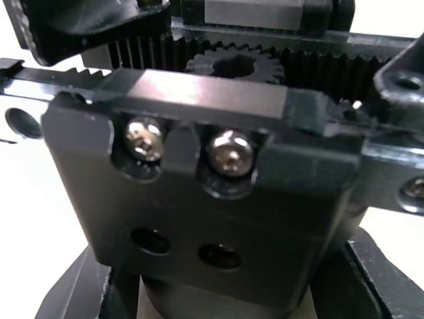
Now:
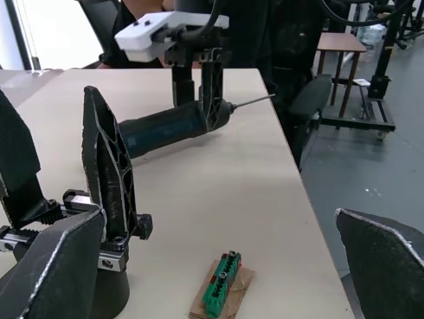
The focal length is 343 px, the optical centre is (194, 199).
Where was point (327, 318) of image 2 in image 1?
out of view
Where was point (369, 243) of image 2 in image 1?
on the gripper
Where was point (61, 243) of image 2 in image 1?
on the gripper
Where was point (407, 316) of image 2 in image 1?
on the gripper
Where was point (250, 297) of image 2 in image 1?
out of view
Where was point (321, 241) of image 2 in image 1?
out of view
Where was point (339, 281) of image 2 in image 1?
out of view
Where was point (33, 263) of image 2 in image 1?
on the gripper
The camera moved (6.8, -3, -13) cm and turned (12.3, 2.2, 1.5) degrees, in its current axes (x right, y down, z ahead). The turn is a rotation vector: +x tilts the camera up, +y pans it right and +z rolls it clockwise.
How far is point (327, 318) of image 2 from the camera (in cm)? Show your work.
Match in image 1: out of view, so can't triangulate
Depth ≈ 21.0 cm
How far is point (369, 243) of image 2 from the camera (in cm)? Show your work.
Match in image 1: it moves with the camera, so can't triangulate
Depth ≈ 8.4 cm
